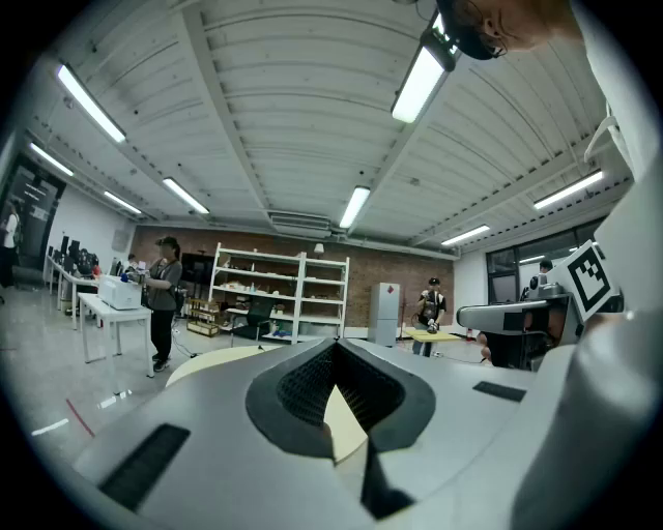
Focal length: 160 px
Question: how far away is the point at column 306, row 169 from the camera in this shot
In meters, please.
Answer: About 2.0 m from the camera.

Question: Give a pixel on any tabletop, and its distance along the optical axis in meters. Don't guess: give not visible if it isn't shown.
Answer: column 206, row 362, 0.6 m

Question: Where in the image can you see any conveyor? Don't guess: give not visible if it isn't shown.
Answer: not visible

